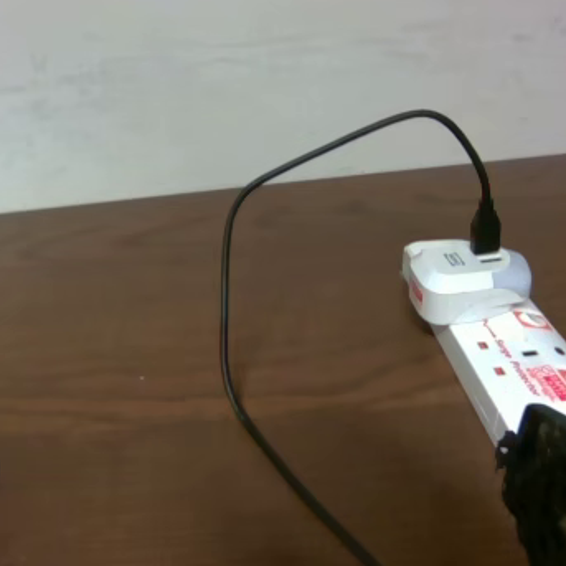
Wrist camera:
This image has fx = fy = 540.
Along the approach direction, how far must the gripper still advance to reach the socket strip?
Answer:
Around 176 mm.
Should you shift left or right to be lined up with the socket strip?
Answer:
Right.
